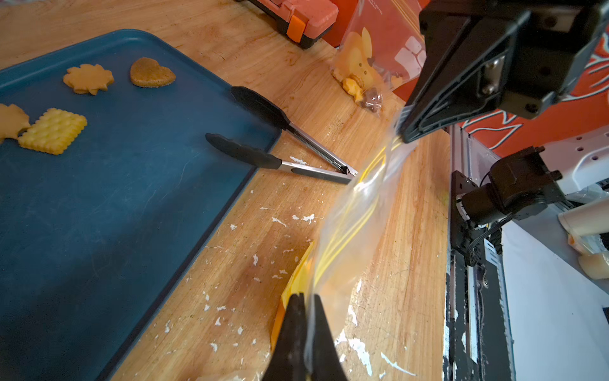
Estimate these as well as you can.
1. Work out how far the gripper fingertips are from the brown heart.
It's 34.6 cm.
